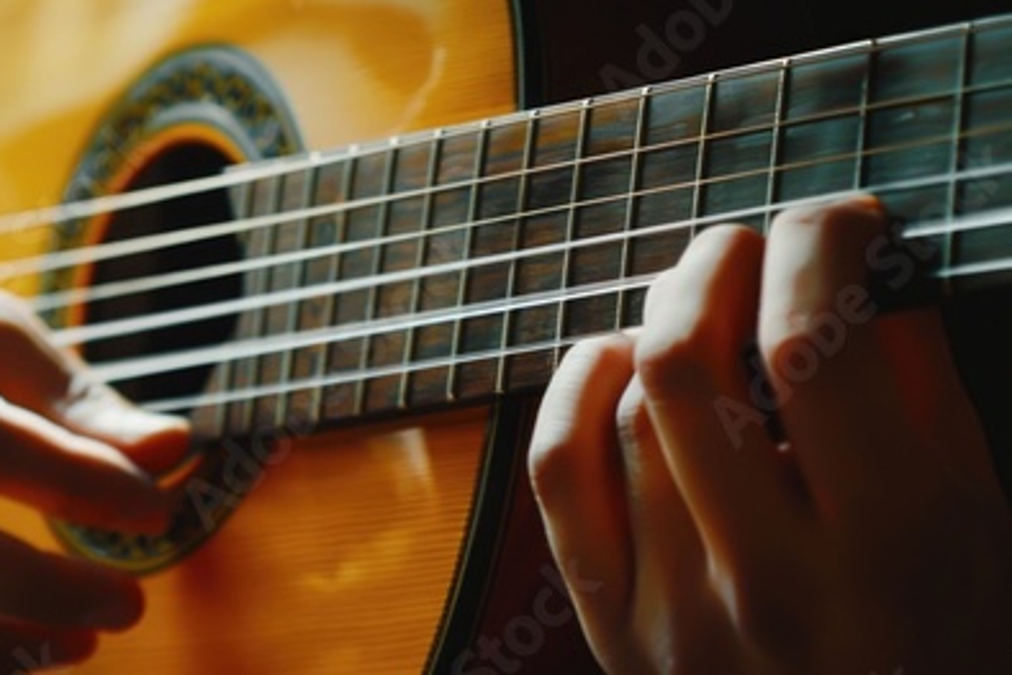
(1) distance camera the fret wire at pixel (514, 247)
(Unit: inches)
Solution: 20.2
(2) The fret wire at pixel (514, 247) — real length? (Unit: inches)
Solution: 2.3
